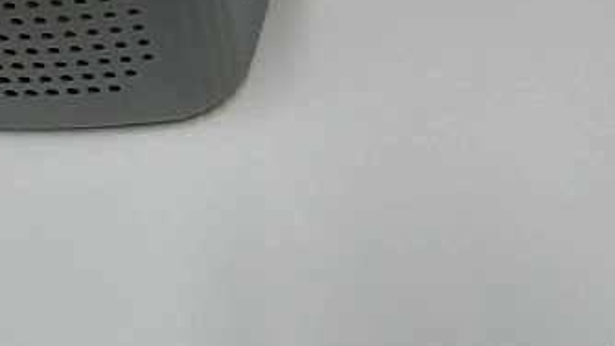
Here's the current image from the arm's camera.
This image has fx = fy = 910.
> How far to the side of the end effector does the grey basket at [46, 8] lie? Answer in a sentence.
The arm's lateral step to align the jaws with the grey basket at [46, 8] is 87 mm to the left.
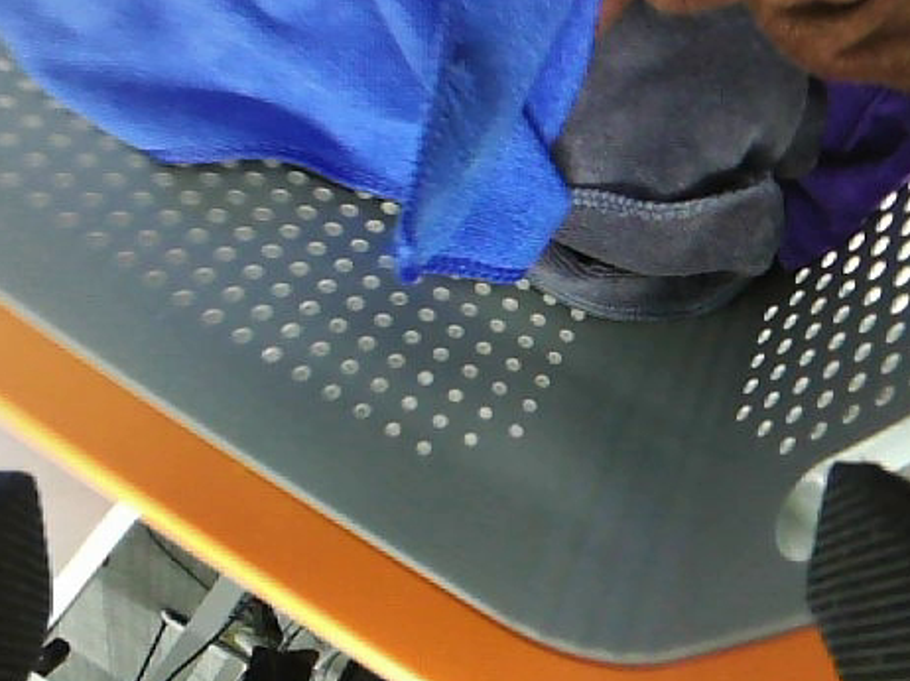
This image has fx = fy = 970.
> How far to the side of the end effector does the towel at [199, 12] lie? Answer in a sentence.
The arm's lateral step to align the jaws with the towel at [199, 12] is 64 mm to the left.
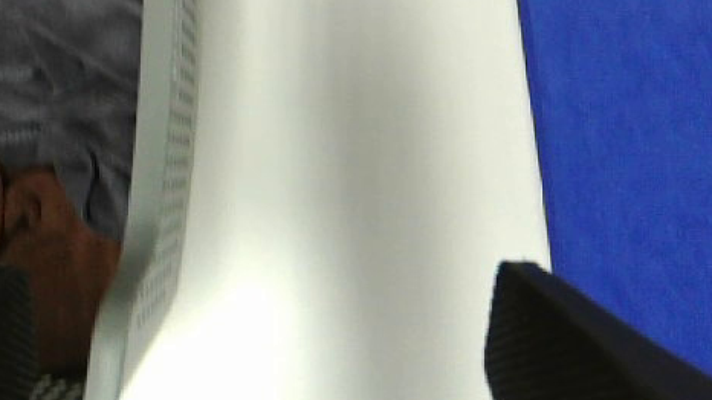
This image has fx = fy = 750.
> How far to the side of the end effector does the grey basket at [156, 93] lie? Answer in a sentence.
The arm's lateral step to align the jaws with the grey basket at [156, 93] is 32 mm to the left.
